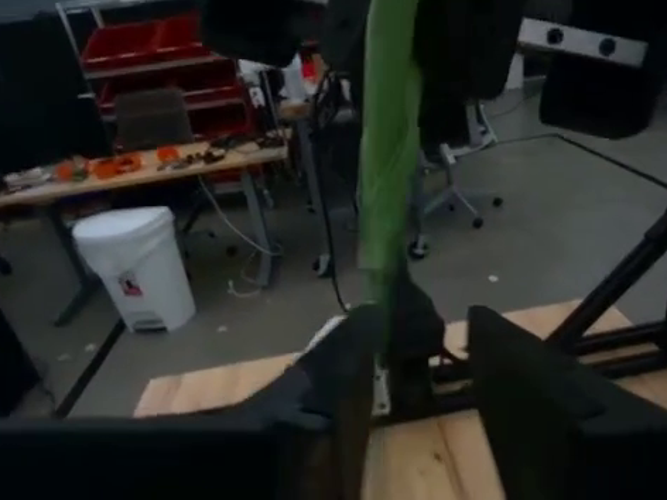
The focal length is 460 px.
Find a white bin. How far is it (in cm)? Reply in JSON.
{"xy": [123, 237], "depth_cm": 212.7}
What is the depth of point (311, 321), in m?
2.332
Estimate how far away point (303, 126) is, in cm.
258.1
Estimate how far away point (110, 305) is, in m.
2.713
